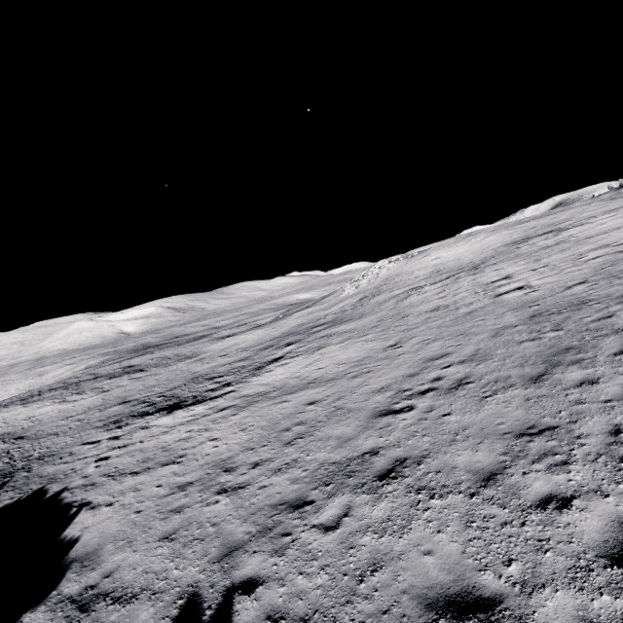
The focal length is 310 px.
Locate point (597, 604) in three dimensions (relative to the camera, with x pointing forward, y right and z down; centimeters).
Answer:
(402, 369, 379)

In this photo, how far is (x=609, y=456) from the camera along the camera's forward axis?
5891mm

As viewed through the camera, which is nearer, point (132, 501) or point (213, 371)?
point (132, 501)

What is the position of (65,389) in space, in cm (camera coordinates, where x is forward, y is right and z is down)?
(3578, -2823, 900)

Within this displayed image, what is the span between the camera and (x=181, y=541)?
25.4 ft

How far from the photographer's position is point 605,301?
11.7 m

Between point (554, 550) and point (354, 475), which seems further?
point (354, 475)

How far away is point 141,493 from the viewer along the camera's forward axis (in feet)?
34.8

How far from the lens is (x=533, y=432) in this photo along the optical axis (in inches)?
280

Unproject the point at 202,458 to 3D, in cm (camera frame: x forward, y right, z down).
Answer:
(1175, -409, 556)

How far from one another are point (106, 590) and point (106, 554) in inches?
54.0

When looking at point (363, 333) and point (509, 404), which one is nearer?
point (509, 404)

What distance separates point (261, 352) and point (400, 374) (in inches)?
648

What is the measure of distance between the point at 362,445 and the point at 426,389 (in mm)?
3277

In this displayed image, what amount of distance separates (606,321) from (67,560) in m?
17.7

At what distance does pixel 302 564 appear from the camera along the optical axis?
609cm

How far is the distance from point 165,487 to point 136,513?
1123mm

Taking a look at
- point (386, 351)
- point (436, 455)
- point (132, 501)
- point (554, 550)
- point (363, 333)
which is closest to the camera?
point (554, 550)

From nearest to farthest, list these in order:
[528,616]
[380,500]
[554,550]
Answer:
[528,616], [554,550], [380,500]

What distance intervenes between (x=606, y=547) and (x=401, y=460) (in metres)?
3.88

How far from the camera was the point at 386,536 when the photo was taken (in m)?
6.00

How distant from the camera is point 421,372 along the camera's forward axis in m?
12.2

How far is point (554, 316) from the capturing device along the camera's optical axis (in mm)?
12188
